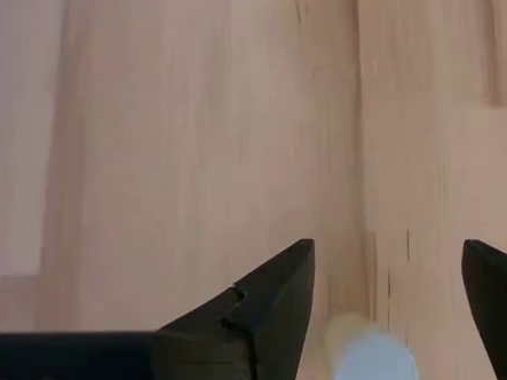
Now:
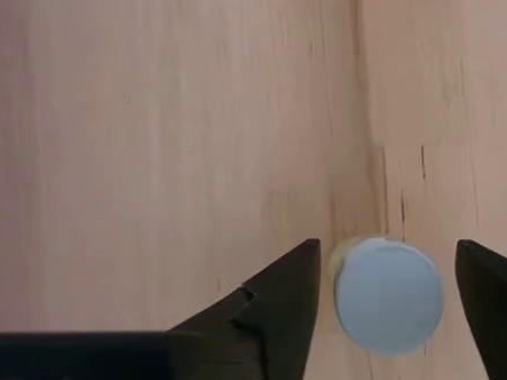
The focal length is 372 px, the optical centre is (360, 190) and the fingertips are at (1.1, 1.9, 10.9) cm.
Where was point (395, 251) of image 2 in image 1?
[381, 345]
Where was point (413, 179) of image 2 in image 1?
[399, 261]
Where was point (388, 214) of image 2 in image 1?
[376, 295]
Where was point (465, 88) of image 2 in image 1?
[446, 183]
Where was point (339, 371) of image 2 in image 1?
out of view
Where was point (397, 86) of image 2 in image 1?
[389, 179]
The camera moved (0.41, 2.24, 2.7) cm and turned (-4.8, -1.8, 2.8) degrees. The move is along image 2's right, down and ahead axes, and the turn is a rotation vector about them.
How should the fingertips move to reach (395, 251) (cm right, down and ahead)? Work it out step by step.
Same point in image 1: (381, 345)
Lens distortion: small
Without the rotation = (381, 345) rotated by (4.8, 1.8, -2.8) degrees = (399, 308)
Shift in y = 308 − 251 = 57 px
Pixels from centre = 308 − 190 = 118 px
Depth = (focal length × move down − pixels from centre × move ahead) ÷ shift = (372 × 2.24 − 118 × 2.7) ÷ 57 = (833.28 − 318.6) ÷ 57 = 514.68 ÷ 57 = 9.0 cm
Right of the camera = (x − centre x) × depth ÷ focal length = (395 − 360) × 9.0 ÷ 372 = 0.8 cm
Down from the camera = (y − centre y) × depth ÷ focal length = (251 − 190) × 9.0 ÷ 372 = 1.5 cm
From the fingertips = (right, down, depth) − fingertips = (0.8, 1.5, 9.0) − (1.1, 1.9, 10.9) = (-0.3, -0.4, -1.9) cm
Is that point where the fingertips would close? maybe
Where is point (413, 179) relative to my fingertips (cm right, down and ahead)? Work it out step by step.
Same point in image 1: (399, 261)
Lens distortion: small
Without the rotation = (399, 261) rotated by (4.8, 1.8, -2.8) degrees = (413, 227)
Shift in y = 227 − 179 = 48 px
Pixels from centre = 227 − 190 = 37 px
Depth = (focal length × move down − pixels from centre × move ahead) ÷ shift = (372 × 2.24 − 37 × 2.7) ÷ 48 = (833.28 − 99.9) ÷ 48 = 733.38 ÷ 48 = 15.3 cm
Right of the camera = (x − centre x) × depth ÷ focal length = (413 − 360) × 15.3 ÷ 372 = 2.2 cm
Down from the camera = (y − centre y) × depth ÷ focal length = (179 − 190) × 15.3 ÷ 372 = -0.5 cm
From the fingertips = (right, down, depth) − fingertips = (2.2, -0.5, 15.3) − (1.1, 1.9, 10.9) = (1.1, -2.4, 4.4) cm
Is that point where the fingertips would close? no
